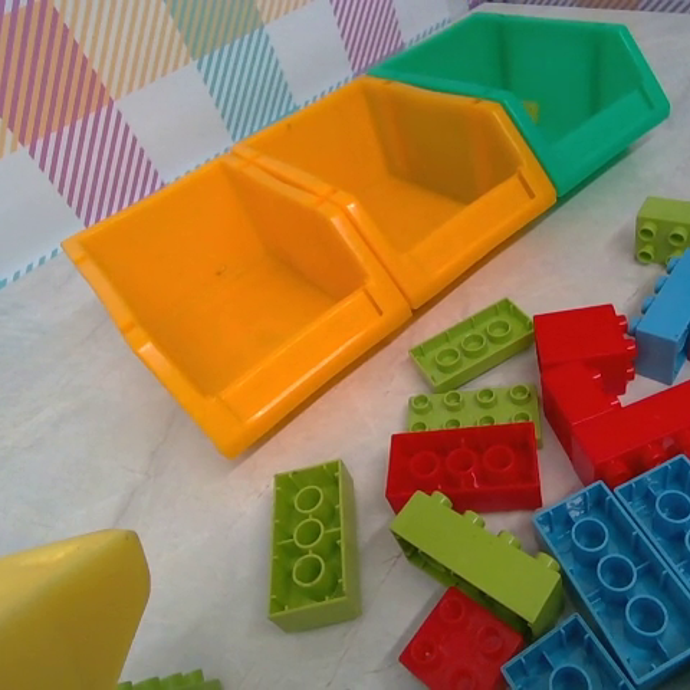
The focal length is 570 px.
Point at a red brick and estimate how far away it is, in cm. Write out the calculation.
Pixel: (465, 466)
Opposite edges: (387, 477), (537, 465)
Size in the image = √((537 - 387)² + (477 - 465)²) = 150 px
Physical size ≈ 6.4 cm
Depth = focal length · physical size / size in the image = 570 · 6.4 / 150 = 24.3 cm
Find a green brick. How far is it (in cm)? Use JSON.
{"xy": [477, 558], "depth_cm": 20.0}
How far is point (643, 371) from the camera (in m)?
0.272
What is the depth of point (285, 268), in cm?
39.5
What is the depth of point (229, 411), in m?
0.264
